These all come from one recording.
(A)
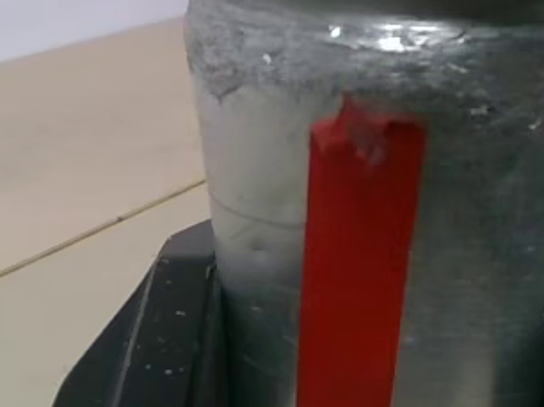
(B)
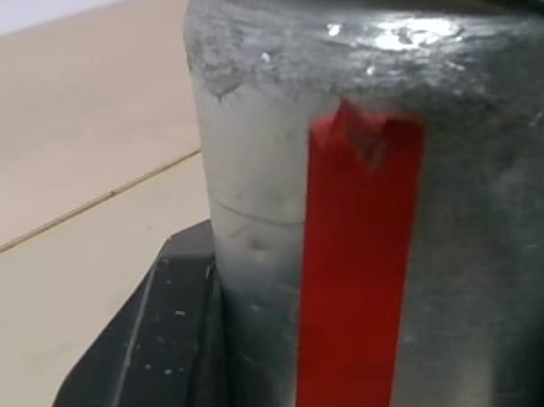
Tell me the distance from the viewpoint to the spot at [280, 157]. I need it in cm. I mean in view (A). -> 6.2 cm
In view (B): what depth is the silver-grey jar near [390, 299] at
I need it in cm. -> 6.1 cm
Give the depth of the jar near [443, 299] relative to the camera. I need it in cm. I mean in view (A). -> 6.3 cm
